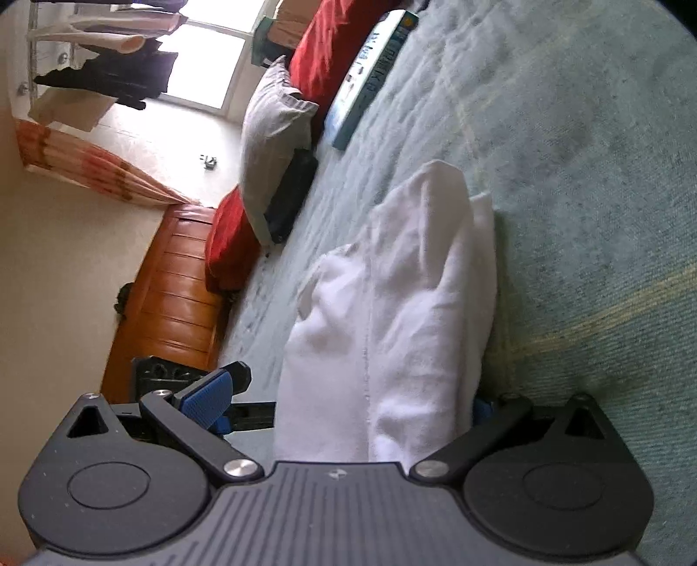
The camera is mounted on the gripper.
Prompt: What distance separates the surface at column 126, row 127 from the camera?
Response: 1.94 meters

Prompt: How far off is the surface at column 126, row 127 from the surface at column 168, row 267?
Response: 1.50 meters

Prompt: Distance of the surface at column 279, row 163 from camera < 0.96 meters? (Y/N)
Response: Y

